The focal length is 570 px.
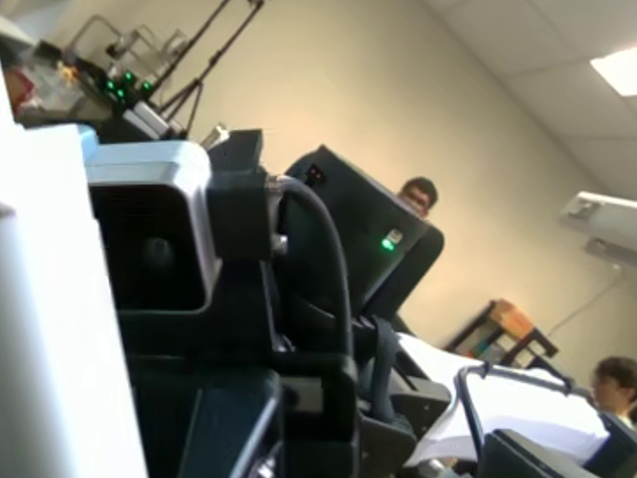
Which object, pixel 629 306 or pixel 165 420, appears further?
pixel 629 306

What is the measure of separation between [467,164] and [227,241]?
17.547 feet

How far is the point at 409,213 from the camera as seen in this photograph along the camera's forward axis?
0.232 meters

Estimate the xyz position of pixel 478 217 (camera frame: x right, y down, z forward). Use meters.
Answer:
(1.366, -0.187, 5.364)

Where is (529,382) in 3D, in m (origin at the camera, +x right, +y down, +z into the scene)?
(0.137, 0.096, 0.407)

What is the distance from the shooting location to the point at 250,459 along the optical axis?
137 mm

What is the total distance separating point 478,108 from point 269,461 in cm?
544.4

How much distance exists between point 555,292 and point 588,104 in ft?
5.546

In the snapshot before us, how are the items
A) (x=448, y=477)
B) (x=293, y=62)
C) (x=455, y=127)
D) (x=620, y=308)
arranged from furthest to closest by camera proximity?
(x=620, y=308), (x=455, y=127), (x=293, y=62), (x=448, y=477)

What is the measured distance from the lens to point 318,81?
16.354ft

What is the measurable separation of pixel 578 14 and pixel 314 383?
434.7 cm

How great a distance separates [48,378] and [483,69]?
557.6cm

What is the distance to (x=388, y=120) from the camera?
5.144 m

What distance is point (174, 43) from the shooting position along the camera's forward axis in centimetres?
431.5

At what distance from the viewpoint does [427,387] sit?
311 mm

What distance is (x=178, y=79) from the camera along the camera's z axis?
436.6 centimetres

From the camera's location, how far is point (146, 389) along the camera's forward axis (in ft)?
0.532

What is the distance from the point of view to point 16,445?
7.1 centimetres

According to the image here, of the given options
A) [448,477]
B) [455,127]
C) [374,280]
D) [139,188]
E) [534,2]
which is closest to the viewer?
[139,188]

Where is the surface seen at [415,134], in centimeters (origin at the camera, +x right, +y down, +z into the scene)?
(80.2, -90.1, 520.0)

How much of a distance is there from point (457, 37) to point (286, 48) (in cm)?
146.5

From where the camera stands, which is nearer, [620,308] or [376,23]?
[376,23]

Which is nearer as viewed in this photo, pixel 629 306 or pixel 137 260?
pixel 137 260
